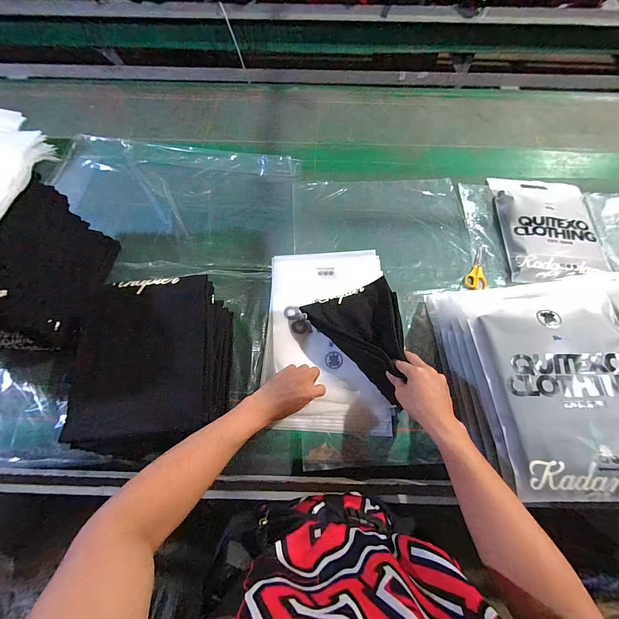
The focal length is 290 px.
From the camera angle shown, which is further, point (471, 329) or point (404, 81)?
point (404, 81)

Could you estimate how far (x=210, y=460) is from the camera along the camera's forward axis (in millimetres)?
392

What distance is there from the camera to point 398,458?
21.32 inches

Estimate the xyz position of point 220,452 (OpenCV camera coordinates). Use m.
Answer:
(-0.124, 0.201, 0.405)

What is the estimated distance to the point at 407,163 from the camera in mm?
899

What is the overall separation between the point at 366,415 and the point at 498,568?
0.875ft

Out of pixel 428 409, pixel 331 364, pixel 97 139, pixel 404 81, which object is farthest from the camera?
pixel 404 81

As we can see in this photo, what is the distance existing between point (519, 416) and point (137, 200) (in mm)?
1012

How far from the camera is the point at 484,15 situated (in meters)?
1.382

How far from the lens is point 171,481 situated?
1.142 ft

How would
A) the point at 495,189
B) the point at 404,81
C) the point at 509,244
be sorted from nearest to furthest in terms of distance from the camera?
the point at 509,244 < the point at 495,189 < the point at 404,81

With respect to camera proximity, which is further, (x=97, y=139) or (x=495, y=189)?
(x=97, y=139)

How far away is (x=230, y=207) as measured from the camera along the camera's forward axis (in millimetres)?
808

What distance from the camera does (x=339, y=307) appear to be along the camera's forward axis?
2.079ft

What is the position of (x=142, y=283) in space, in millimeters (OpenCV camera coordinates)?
(-310, -48, 534)

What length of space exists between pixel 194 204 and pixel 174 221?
7.5cm

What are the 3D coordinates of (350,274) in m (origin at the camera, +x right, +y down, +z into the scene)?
(0.098, -0.084, 0.696)

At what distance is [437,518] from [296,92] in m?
1.265

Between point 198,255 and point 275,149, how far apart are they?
45.6 cm

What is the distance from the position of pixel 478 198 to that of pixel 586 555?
1.633m

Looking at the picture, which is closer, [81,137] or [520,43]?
[81,137]

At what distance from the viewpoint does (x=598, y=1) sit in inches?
53.42

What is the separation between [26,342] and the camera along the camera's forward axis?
55.8cm
